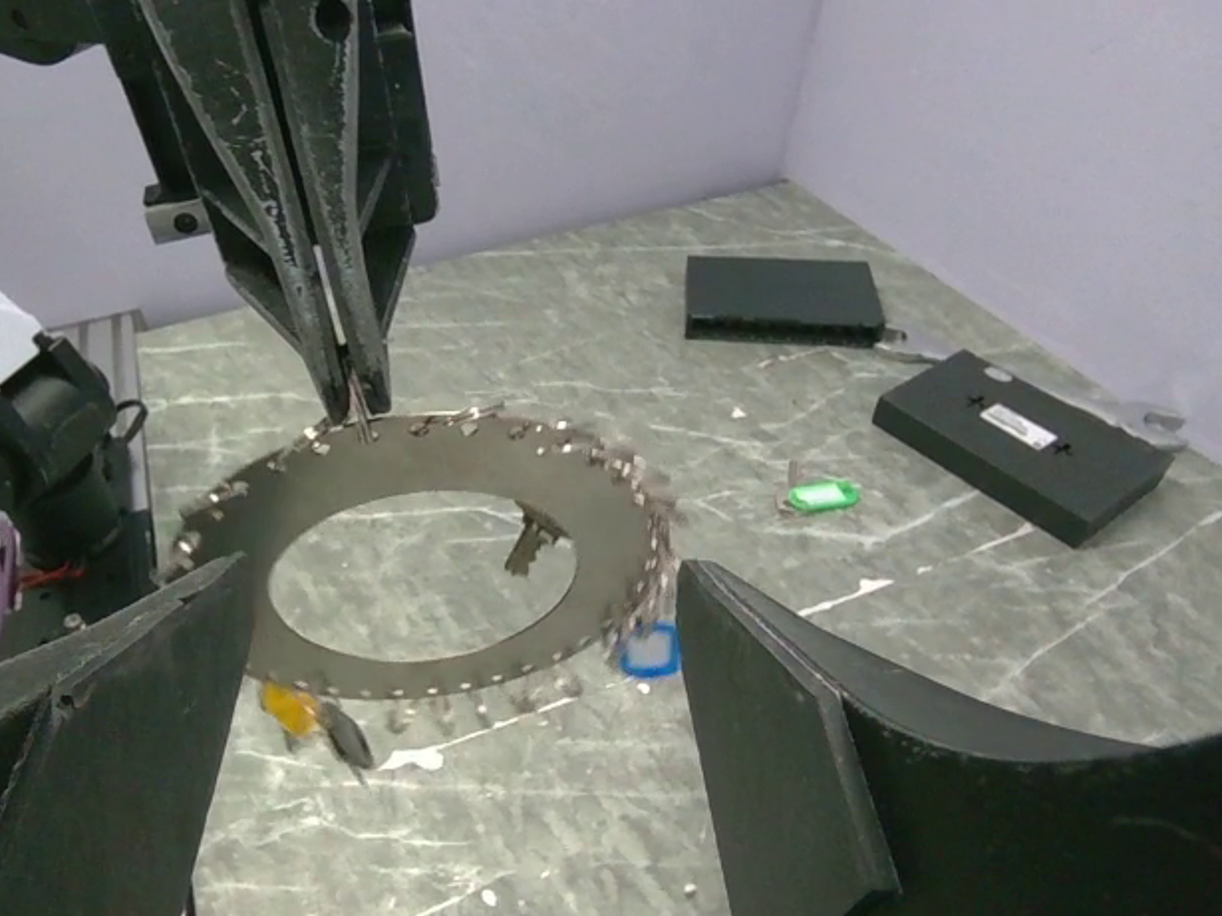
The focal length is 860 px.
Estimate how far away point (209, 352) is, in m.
0.760
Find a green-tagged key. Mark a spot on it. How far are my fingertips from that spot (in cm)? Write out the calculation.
Where the fingertips would meet: pixel (465, 581), depth ≈ 14.9 cm
Green-tagged key: pixel (821, 493), depth ≈ 58.6 cm
Forward = object depth − fingertip depth = 58.6 − 14.9 = 43.7 cm
Right of the fingertips ≈ 22.6 cm
Down from the fingertips ≈ -0.5 cm
Total distance = √(forward² + right² + down²) = √(43.7² + 22.6² + (-0.5)²) = 49.2 cm
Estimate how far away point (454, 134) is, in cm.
80.5
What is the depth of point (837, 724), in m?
0.079
